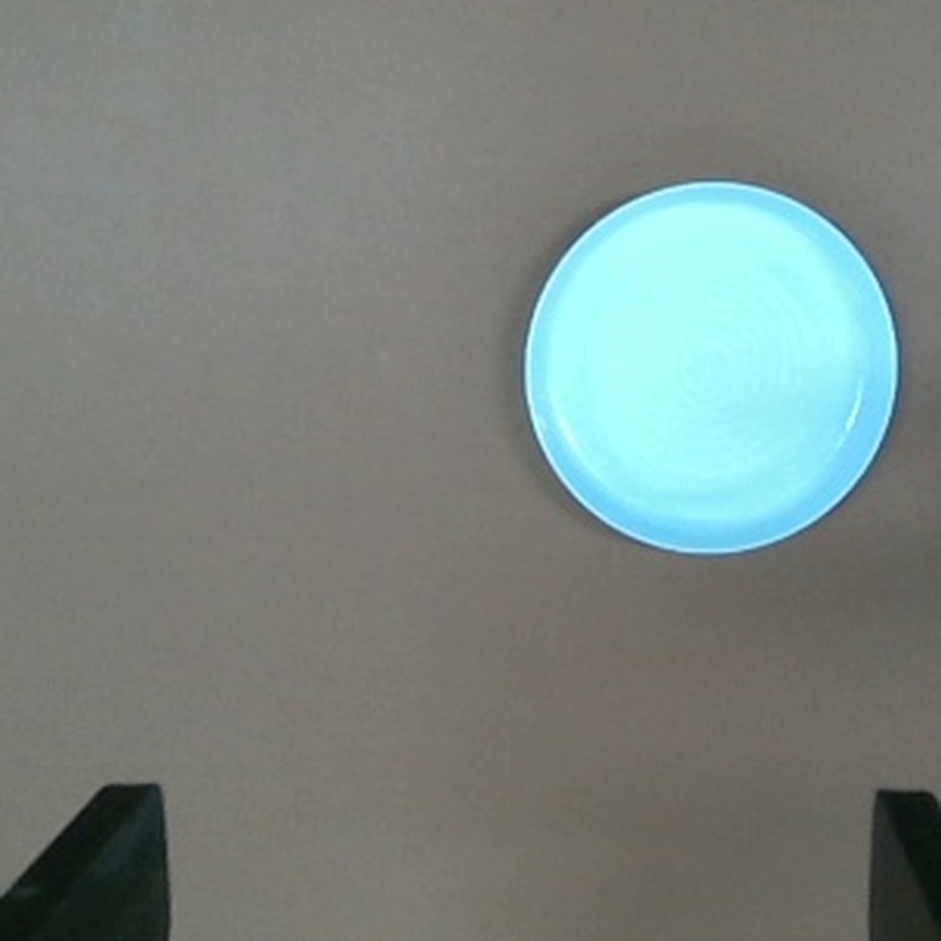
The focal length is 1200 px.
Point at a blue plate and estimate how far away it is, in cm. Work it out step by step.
Location: (711, 331)
Edges: (580, 499), (843, 235)
Apparent size = sqrt((843 - 580)^2 + (499 - 235)^2) = 373 px
Physical size: about 18.7 cm
Distance from the camera = focal length * physical size / apparent size = 1200 * 18.7 / 373 = 60.2 cm
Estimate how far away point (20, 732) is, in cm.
63.1
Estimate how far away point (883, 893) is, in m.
0.141
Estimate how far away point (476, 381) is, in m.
0.615
